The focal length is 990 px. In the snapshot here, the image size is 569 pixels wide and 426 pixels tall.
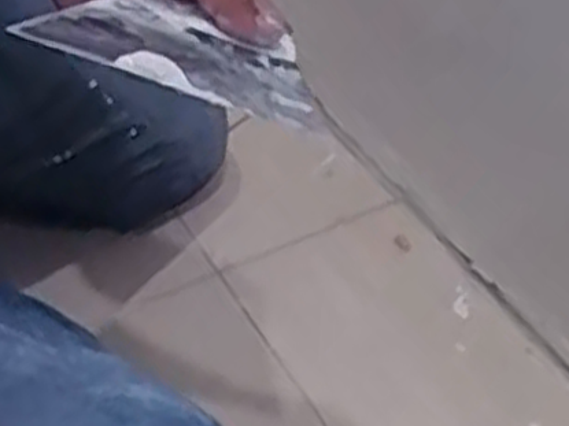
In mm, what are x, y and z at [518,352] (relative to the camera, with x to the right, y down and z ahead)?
(191, 114, 800)

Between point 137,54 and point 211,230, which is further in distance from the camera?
point 211,230

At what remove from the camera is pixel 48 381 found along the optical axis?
0.38m

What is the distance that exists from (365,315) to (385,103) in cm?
19.4

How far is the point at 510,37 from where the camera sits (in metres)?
0.70

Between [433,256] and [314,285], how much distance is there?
0.363ft

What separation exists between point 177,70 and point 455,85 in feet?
1.27

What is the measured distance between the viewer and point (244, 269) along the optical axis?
0.89 metres

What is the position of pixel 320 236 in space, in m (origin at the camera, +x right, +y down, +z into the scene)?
(0.033, 0.021, 0.912)

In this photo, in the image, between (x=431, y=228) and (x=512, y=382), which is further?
(x=431, y=228)

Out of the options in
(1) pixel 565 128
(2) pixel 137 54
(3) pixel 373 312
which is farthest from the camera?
(3) pixel 373 312

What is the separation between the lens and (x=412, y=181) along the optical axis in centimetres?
90.5

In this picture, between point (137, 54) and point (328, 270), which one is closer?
point (137, 54)

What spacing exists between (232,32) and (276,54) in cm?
2.4

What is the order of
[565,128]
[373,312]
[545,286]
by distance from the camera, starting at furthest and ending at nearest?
[373,312], [545,286], [565,128]

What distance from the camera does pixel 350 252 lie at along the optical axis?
897mm

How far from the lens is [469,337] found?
812mm

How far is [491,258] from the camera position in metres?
0.83

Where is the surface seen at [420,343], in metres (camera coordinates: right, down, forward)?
(0.112, 0.107, 0.810)

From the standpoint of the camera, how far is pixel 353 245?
0.90 metres

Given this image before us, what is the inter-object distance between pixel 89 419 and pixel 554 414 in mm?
480

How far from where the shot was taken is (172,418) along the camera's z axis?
0.40 metres

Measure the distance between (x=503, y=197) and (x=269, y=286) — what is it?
0.22 metres
